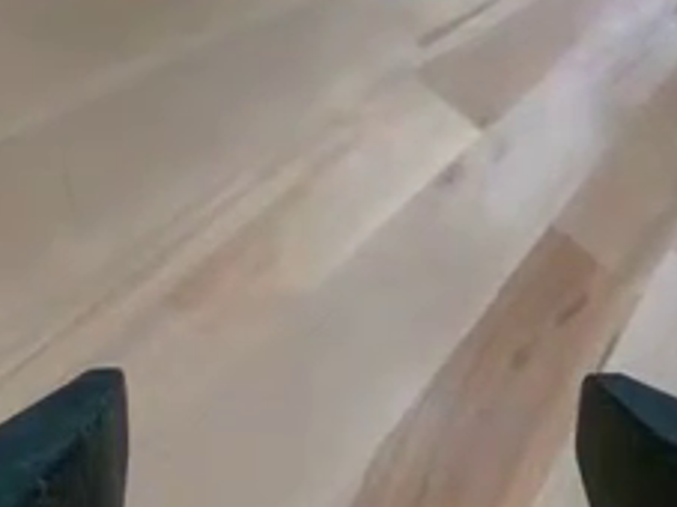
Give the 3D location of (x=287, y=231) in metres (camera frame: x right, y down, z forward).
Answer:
(-0.016, -0.007, 0.304)

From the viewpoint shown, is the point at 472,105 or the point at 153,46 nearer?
the point at 153,46

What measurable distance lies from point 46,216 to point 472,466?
13.9cm

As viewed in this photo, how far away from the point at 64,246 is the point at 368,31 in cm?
20.0

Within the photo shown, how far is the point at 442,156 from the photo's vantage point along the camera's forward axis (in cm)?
37.5

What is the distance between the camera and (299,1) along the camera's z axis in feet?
1.307

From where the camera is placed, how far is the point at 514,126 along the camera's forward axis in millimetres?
419

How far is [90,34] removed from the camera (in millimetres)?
317

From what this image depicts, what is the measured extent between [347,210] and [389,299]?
0.037 meters

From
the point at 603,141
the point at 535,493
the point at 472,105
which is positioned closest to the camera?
the point at 535,493

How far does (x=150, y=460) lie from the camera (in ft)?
0.742

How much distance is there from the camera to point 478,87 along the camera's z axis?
426mm

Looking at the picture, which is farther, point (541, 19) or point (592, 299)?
point (541, 19)

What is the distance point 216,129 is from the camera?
31.8 cm

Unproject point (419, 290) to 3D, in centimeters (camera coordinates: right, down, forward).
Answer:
(2.5, 1.2, 31.6)

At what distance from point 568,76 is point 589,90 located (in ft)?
0.043

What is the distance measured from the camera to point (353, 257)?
31.1 cm

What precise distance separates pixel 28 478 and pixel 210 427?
0.546 ft

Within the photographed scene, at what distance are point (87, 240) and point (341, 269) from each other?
3.24 inches

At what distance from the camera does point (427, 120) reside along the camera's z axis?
0.387 meters

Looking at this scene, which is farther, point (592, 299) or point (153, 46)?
point (592, 299)

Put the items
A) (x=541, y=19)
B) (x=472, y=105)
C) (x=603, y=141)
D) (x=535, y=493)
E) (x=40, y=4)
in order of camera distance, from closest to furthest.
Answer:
(x=535, y=493) < (x=40, y=4) < (x=472, y=105) < (x=603, y=141) < (x=541, y=19)

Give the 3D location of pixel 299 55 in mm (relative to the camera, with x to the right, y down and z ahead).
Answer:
(-16, -76, 372)
